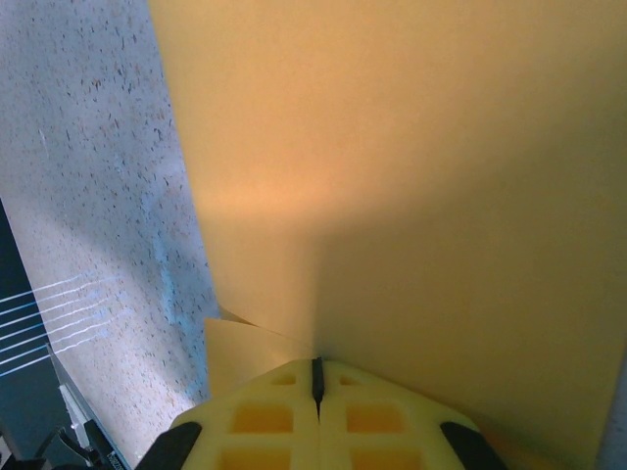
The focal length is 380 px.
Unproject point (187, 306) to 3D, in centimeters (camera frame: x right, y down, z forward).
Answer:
(-4.8, 2.6, 14.5)

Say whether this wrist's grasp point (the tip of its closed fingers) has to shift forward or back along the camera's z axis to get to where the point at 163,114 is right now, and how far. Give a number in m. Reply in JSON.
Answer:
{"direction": "forward", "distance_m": 0.023}

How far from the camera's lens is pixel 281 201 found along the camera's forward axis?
0.279ft

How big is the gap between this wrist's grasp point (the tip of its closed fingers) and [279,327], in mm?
17

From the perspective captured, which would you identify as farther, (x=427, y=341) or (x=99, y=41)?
(x=99, y=41)

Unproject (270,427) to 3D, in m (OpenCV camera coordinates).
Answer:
(-0.008, 0.035, 0.070)

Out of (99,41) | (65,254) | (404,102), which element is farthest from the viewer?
(65,254)

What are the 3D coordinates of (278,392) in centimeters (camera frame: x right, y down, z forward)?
(-0.7, 2.9, 7.2)

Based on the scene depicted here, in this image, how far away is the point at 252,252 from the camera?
10.0 centimetres

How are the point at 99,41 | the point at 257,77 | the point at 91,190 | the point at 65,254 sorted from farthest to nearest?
1. the point at 65,254
2. the point at 91,190
3. the point at 99,41
4. the point at 257,77

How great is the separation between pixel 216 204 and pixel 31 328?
638 millimetres

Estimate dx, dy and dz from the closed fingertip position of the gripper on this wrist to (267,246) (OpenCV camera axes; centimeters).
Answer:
(-1.3, -3.3, 0.1)

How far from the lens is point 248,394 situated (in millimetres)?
71

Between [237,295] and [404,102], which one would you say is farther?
[237,295]

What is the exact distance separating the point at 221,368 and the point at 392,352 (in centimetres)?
8.2

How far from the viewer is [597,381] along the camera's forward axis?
5.0 centimetres

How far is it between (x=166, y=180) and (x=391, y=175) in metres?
0.090

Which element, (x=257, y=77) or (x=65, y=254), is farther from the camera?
(x=65, y=254)

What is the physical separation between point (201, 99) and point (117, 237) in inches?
4.53

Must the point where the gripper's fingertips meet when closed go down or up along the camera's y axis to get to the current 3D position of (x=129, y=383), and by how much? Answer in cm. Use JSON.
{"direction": "down", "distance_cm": 6.2}

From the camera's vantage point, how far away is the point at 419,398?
69 millimetres

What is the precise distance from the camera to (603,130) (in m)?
0.042

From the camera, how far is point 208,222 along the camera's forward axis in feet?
0.368

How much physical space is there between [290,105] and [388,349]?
5.1 cm

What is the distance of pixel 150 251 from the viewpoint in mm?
156

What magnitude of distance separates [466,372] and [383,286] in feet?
0.066

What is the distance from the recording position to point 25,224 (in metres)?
0.395
